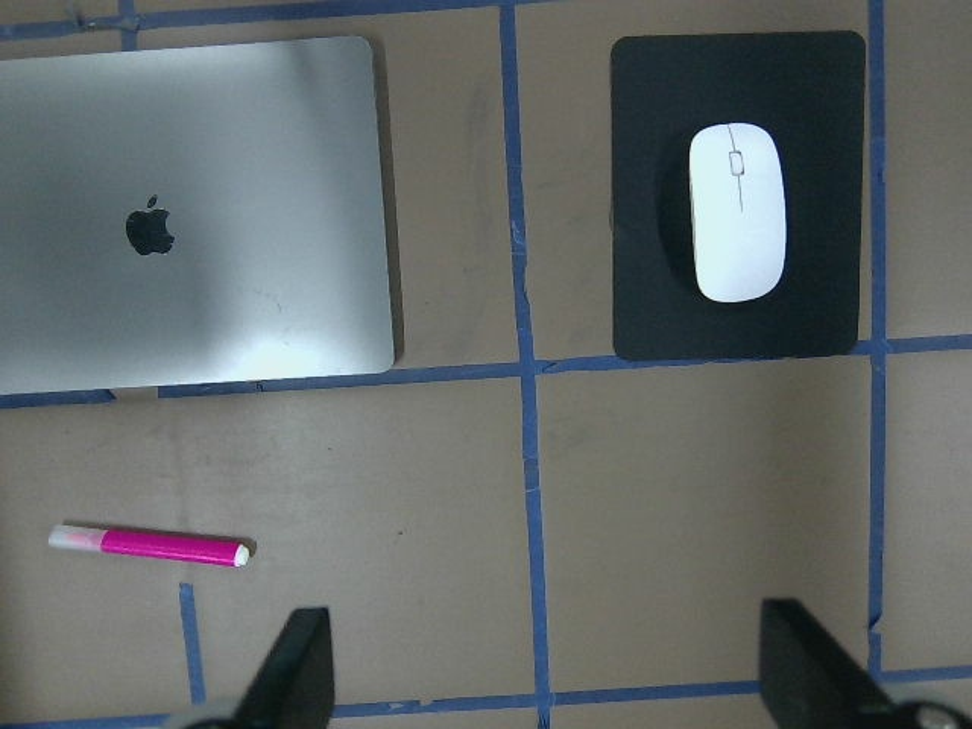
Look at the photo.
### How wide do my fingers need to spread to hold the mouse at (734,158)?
Roughly 5.8 centimetres.

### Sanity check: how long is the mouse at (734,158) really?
Roughly 11.2 centimetres.

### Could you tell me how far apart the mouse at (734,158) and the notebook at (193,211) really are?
Roughly 34.5 centimetres.

